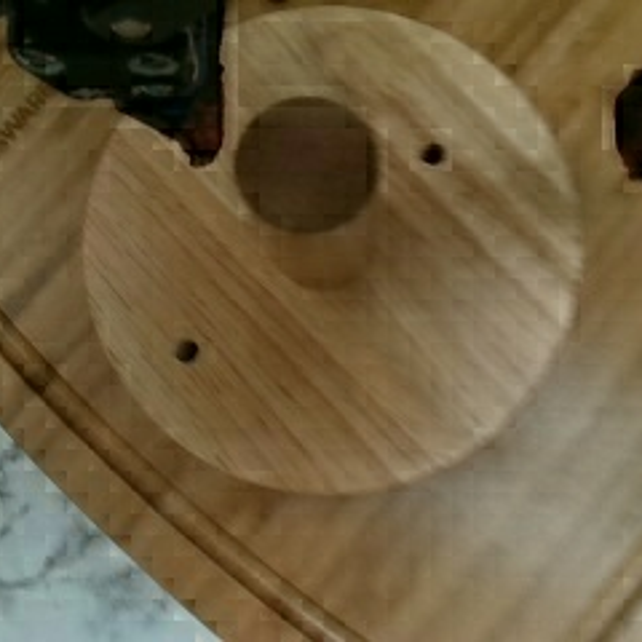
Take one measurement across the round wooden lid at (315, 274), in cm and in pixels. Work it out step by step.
Actual size ≈ 13.9 cm
Opposite edges: (154, 416), (522, 93)
Size in the image = sqrt((522 - 154)^2 + (416 - 93)^2) = 490 px
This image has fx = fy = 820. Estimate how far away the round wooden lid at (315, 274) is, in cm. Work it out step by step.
Distance from the camera = focal length * actual size / size in the image = 820 * 13.9 / 490 = 23.3 cm
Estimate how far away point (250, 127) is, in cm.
17.5
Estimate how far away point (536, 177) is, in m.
0.232
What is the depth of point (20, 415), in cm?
26.4
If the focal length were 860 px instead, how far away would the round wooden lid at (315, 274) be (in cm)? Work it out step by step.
Distance from the camera = focal length * actual size / size in the image = 860 * 13.9 / 490 = 24.4 cm
